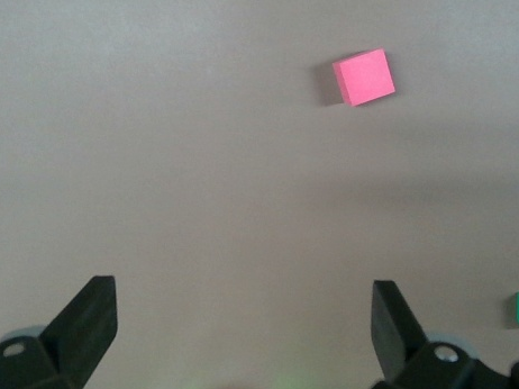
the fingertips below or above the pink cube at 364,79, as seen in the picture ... below
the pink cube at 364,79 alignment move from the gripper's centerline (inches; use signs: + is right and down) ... 5.1, -4.1
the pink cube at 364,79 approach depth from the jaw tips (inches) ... 16.1
